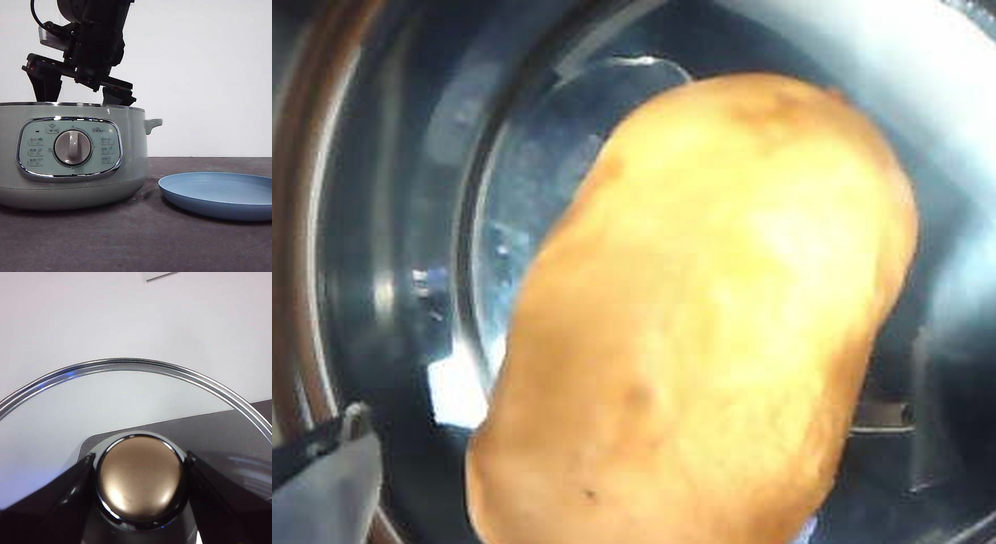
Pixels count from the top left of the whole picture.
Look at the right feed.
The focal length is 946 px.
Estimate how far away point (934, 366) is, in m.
0.200
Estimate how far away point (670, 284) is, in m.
0.125
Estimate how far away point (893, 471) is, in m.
0.199
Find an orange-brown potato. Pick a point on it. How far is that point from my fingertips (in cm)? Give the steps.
Where the fingertips would meet: at (713, 433), depth ≈ 13.4 cm
Orange-brown potato: at (700, 357), depth ≈ 12.4 cm
Forward = object depth − fingertip depth = 12.4 − 13.4 = -1.0 cm
Right of the fingertips ≈ -0.2 cm
Down from the fingertips ≈ -1.2 cm
Distance = √(forward² + right² + down²) = √((-1.0)² + (-0.2)² + (-1.2)²) = 1.6 cm
